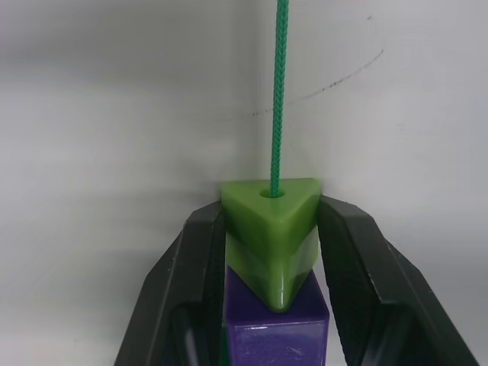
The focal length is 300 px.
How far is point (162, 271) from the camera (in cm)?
6.6
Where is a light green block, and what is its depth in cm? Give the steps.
Pixel: (271, 251)
Endpoints: (271, 198), (276, 310)
Apparent size = √((276 - 271)² + (310 - 198)²) = 112 px
Actual size ≈ 3.2 cm
Depth = focal length × actual size / apparent size = 300 × 3.2 / 112 = 8.6 cm
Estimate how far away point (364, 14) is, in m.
0.078
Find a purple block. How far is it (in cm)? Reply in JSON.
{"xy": [263, 337], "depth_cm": 8.7}
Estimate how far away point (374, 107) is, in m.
0.089
